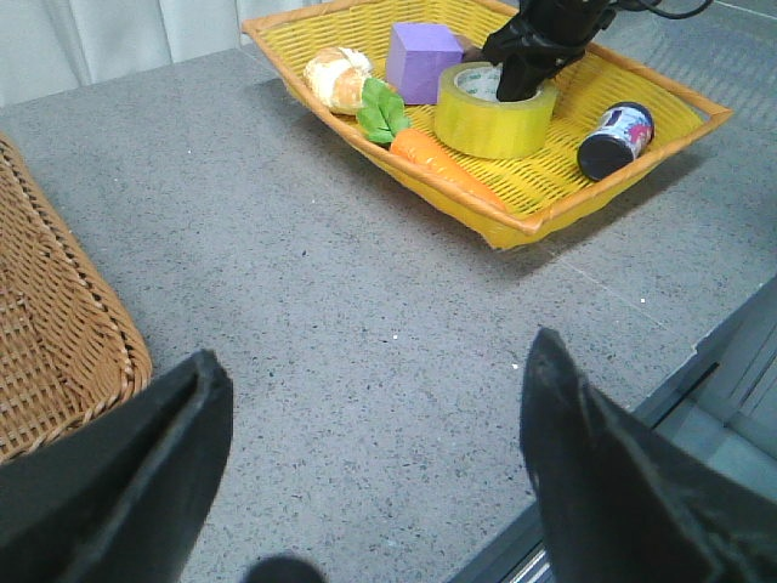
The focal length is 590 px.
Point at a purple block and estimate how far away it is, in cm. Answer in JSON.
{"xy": [421, 49], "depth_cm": 58.2}
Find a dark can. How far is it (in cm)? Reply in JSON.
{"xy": [624, 132], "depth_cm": 50.2}
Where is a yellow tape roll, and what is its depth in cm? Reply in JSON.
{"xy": [481, 126], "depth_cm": 53.2}
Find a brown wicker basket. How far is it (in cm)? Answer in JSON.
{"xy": [74, 355], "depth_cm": 34.2}
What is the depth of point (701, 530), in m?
0.066
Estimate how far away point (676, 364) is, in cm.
38.9
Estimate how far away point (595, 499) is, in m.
0.085
